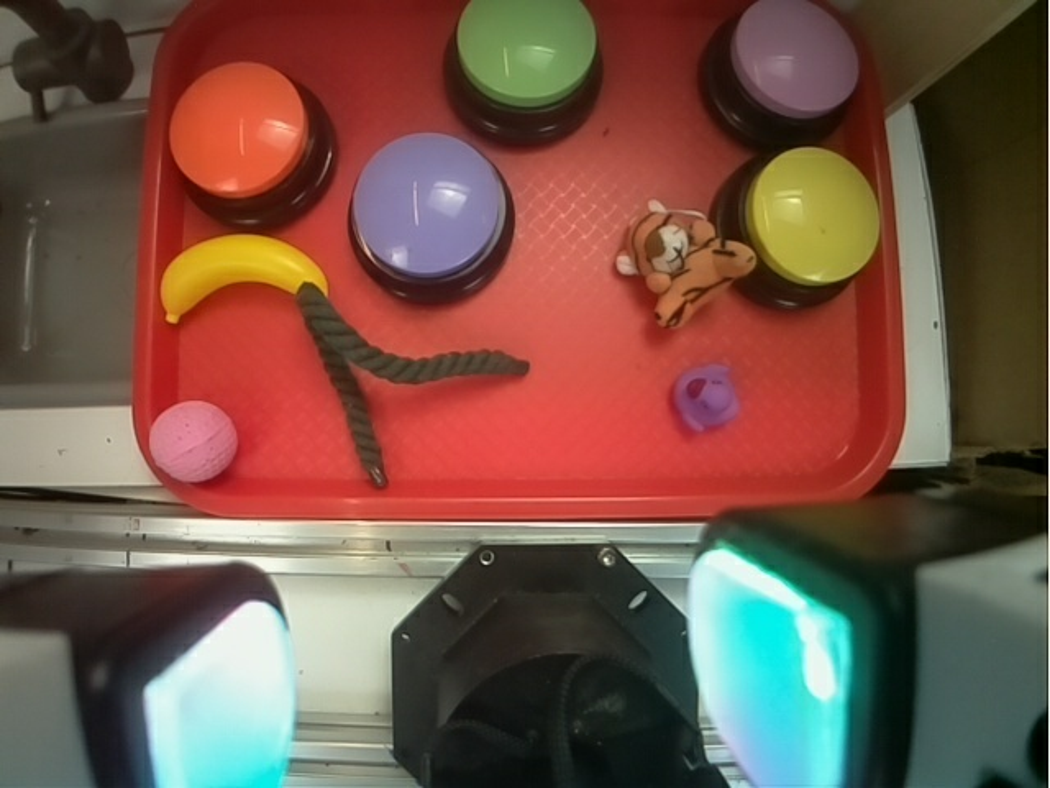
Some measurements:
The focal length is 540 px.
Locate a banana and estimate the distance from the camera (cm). column 240, row 266, 27.5 centimetres
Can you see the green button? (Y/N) Y
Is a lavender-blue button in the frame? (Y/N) Y
